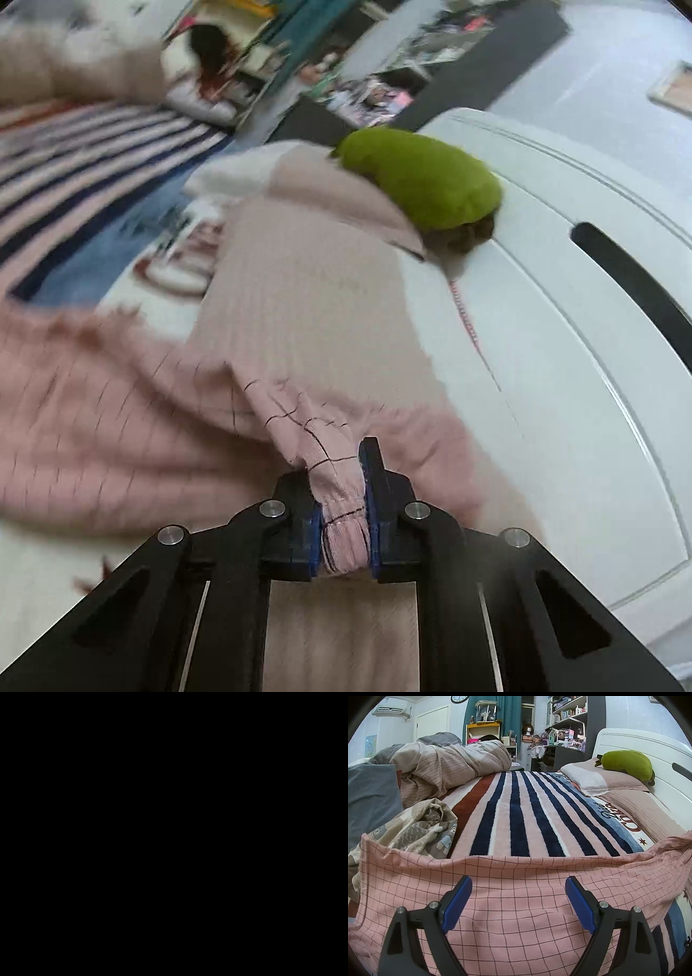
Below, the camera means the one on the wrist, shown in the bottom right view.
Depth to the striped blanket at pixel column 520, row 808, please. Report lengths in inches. About 15.1in.
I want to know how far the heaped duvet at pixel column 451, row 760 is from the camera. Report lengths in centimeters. Estimated at 43.1cm.
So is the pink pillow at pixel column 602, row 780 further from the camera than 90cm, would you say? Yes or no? no
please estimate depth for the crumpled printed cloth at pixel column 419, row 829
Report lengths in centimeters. Roughly 18.6cm.
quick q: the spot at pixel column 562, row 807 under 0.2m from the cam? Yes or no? no
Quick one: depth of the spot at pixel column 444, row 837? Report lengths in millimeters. Roughly 213mm.
